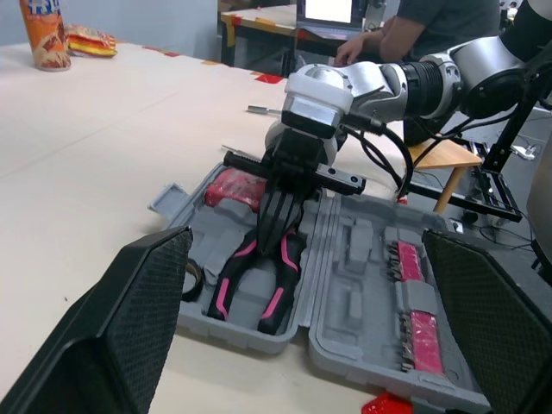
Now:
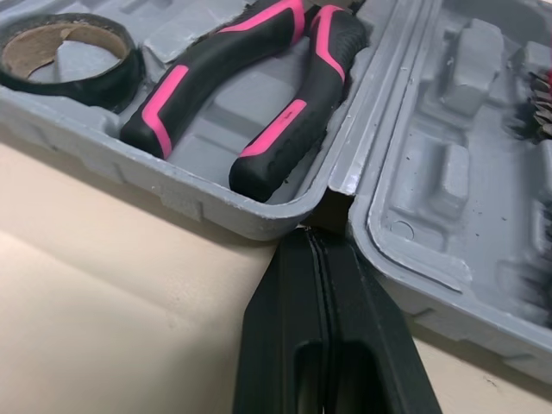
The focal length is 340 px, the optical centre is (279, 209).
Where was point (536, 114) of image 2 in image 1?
[390, 267]
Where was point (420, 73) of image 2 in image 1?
[332, 258]
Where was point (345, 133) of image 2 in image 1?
[301, 298]
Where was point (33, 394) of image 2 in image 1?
out of view
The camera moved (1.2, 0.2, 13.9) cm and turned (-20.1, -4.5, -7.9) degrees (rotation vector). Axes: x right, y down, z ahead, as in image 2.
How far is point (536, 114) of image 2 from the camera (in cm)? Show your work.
Match in image 1: (390, 267)
Lens distortion: small
Corrected for the turn = (390, 267) rotated by (20.1, 4.5, 7.9) degrees = (419, 164)
Disparity in x = 419 - 536 = -117 px
Pixels from centre = 419 - 279 = 140 px
Depth = (focal length · move right - pixels from centre · move ahead) / disparity = (340 · 1.2 - 140 · 13.9) / (-117) = (408 - 1946) / (-117) = -1538 / (-117) = 13.1 cm
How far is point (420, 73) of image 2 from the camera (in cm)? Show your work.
Match in image 1: (332, 258)
Lens distortion: small
Corrected for the turn = (332, 258) rotated by (20.1, 4.5, 7.9) degrees = (361, 147)
Disparity in y = 147 - 73 = 74 px
Pixels from centre = 147 - 209 = -62 px
Depth = (focal length · move down - pixels from centre · move ahead) / disparity = (340 · 0.2 - (-62) · 13.9) / 74 = (68 - (-861.8)) / 74 = 929.8 / 74 = 12.6 cm
